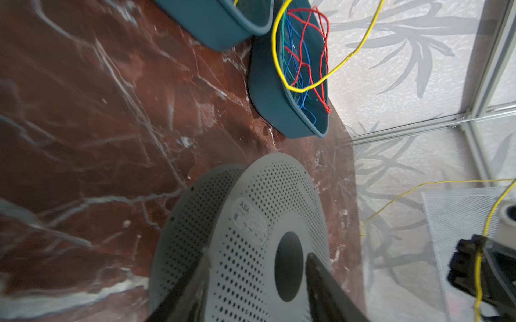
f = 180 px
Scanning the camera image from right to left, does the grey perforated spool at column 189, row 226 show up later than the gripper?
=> yes
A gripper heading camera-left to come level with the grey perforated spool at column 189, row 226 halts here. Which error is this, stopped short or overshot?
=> stopped short
